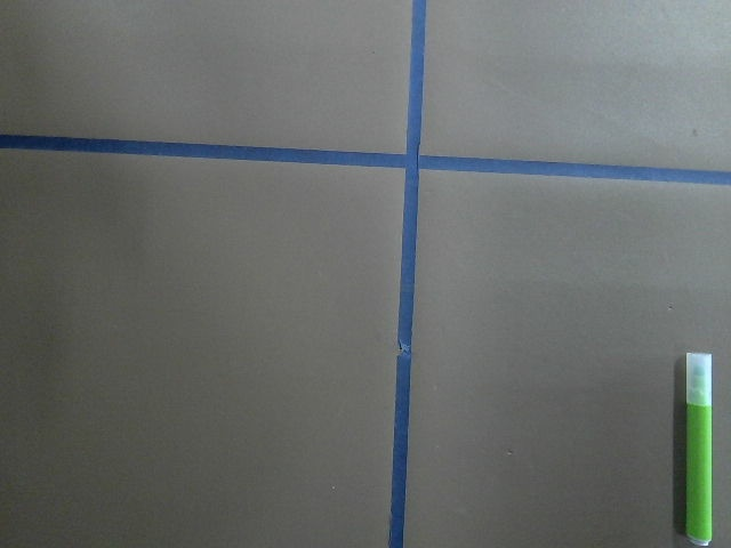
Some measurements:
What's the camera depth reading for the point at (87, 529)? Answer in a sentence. Looking through the camera, the point at (87, 529) is about 36.6 cm away.
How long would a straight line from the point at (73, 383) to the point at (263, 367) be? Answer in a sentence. The vector from the point at (73, 383) to the point at (263, 367) has a length of 13.2 cm.
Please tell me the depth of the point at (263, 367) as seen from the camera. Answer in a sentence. From the lens, the point at (263, 367) is about 37.2 cm away.
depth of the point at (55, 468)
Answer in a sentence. Judging by eye, the point at (55, 468) is 36.7 cm from the camera.
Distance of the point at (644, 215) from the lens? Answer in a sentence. The point at (644, 215) has a depth from the camera of 38.0 cm.
